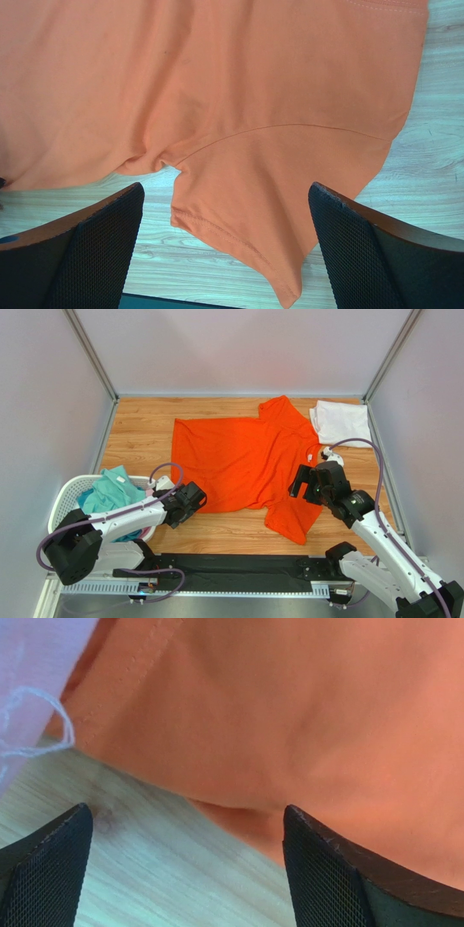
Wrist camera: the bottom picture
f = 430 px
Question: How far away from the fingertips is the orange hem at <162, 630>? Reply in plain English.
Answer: That's about 6.3 cm.

